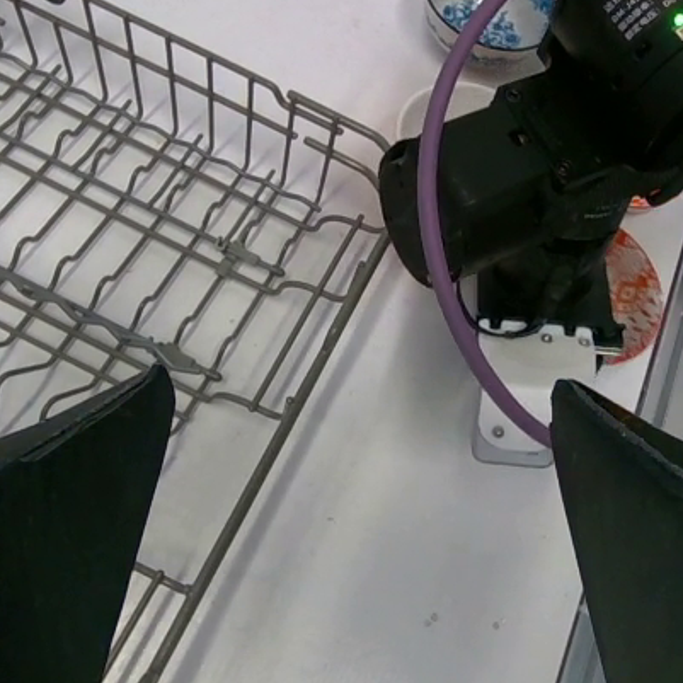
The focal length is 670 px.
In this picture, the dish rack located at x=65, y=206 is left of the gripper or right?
left
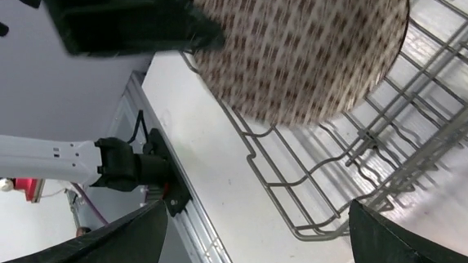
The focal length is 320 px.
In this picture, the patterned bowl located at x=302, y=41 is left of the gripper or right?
right
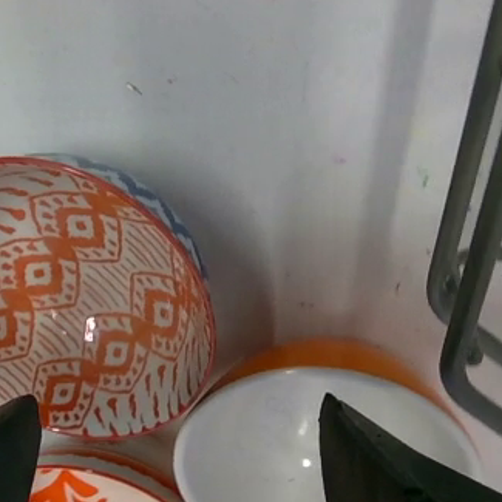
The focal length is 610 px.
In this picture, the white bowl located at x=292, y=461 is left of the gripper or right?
right
